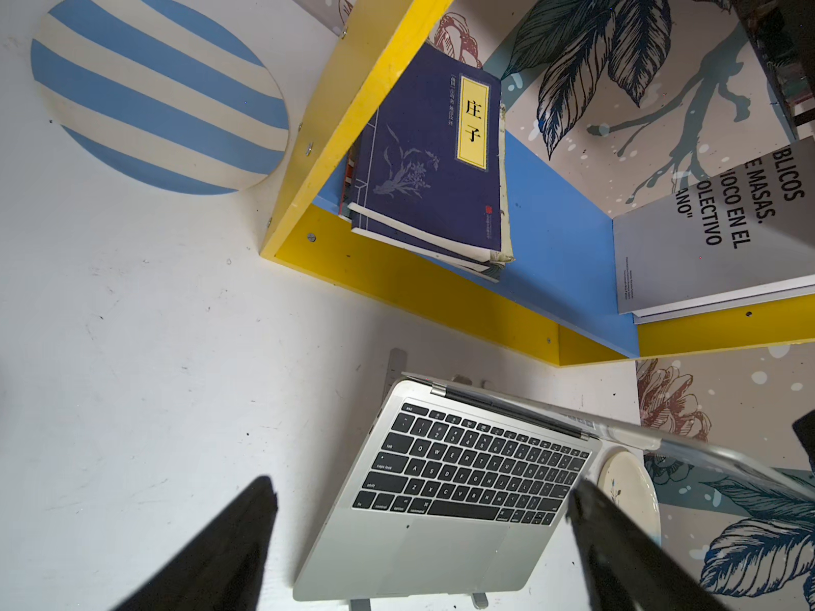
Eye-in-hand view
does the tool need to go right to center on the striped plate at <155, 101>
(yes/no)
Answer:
No
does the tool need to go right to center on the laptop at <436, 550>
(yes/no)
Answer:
Yes
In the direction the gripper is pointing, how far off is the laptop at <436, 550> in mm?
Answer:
About 143mm
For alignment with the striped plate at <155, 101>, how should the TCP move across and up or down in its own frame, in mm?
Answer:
Left: 262mm; up: 97mm
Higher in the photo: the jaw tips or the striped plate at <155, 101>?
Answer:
The striped plate at <155, 101>
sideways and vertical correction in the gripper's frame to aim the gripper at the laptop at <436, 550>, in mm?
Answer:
Right: 10mm; down: 287mm
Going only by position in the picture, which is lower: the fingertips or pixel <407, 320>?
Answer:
The fingertips
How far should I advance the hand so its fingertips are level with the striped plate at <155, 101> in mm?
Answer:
About 314mm
